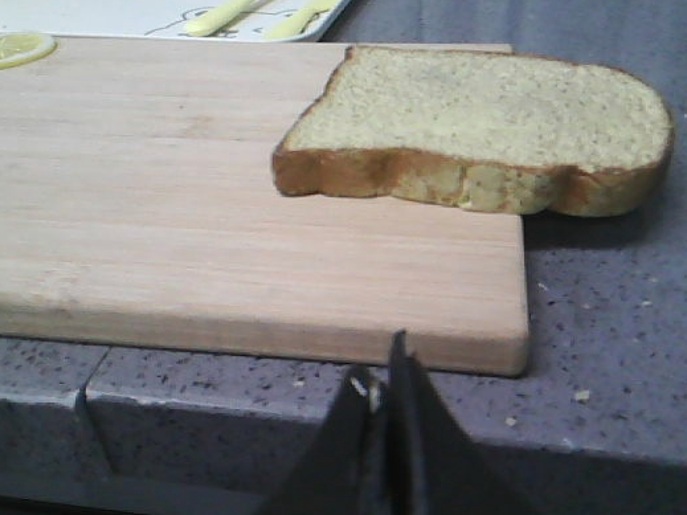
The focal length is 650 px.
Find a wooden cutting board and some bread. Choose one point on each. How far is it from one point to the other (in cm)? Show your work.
Wooden cutting board: at (122, 217), depth ≈ 23.5 cm
Bread: at (487, 131), depth ≈ 24.6 cm
Difference across the image ≈ 13.7 cm
Depth difference = 24.6 − 23.5 = 1.1 cm
Distance = √(difference across the image² + depth difference²) = √(13.7² + 1.1²) = 13.7 cm
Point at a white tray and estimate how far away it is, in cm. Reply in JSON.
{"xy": [66, 1], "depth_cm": 53.2}
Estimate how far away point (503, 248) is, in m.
0.214
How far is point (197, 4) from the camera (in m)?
0.516
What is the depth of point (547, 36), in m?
0.439
